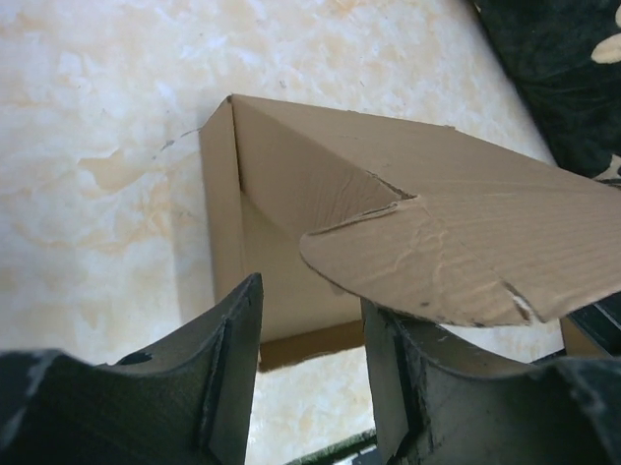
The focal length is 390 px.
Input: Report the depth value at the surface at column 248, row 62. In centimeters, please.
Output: 35.0 cm
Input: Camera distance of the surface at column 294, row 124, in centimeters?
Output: 20.7 cm
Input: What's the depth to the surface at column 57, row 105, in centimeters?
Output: 26.2 cm
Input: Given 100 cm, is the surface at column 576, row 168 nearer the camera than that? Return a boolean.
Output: True
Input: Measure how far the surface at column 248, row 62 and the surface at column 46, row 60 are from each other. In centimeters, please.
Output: 15.6 cm
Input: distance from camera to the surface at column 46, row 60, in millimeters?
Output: 262 mm
